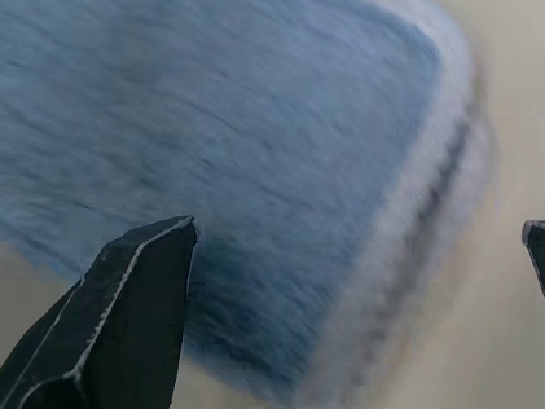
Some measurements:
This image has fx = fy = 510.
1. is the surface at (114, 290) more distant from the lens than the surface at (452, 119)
No
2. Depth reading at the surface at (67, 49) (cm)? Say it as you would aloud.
Thirteen centimetres
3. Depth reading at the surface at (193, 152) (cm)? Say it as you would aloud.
Twelve centimetres
